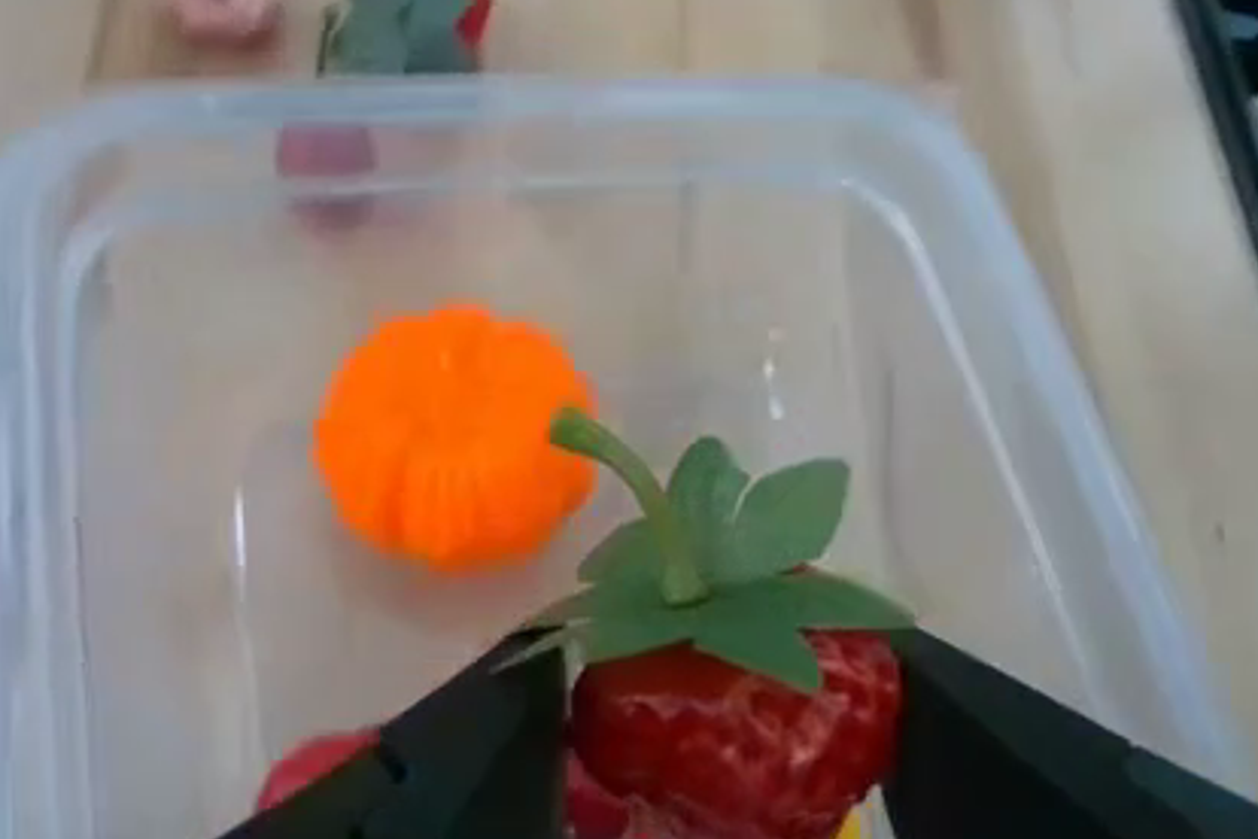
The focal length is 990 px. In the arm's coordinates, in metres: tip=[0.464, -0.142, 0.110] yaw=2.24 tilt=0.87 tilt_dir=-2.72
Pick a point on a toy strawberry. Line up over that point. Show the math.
Toy strawberry: pixel (736, 731)
Going straight down, the gripper lands at: (722, 661)
Gap right in the picture ≈ -0.006 m
Gap up in the picture ≈ -0.013 m
Picture right, in the arm's axes = (cos(yaw), sin(yaw)) = (cos(2.24), sin(2.24)) = (-0.620, 0.784)
Picture up, in the arm's axes = (-sin(yaw), cos(yaw)) = (-0.784, -0.620)
Move = gap right × picture right + gap up × picture up = -0.006 × (-0.620, 0.784) + (-0.013) × (-0.784, -0.620) = (0.014, 0.003) m
New position = tip + move = (0.464, -0.142) + (0.014, 0.003) = (0.478, -0.139) m
Length of the move = √(0.014² + 0.003²) = 0.014 m
Lined up before moving (within 0.02 m)? 0.014 < 0.02, so yes
